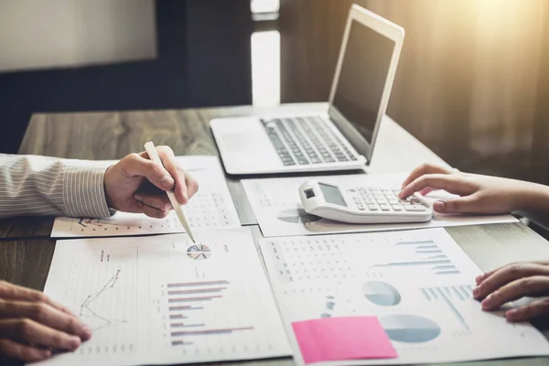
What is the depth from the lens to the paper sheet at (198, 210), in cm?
115.0
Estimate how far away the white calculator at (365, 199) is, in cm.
114.7
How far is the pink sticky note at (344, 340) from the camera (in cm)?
81.2
